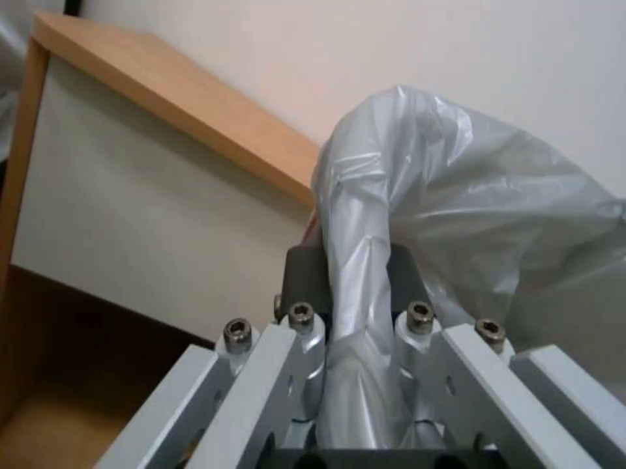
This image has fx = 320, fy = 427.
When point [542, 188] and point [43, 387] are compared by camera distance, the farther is point [43, 387].
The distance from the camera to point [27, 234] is twenty-six centimetres.
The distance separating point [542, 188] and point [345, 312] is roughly nine centimetres.
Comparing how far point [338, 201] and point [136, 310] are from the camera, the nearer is point [338, 201].
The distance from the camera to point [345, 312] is ten centimetres.
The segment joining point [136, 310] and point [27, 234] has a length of ten centimetres.
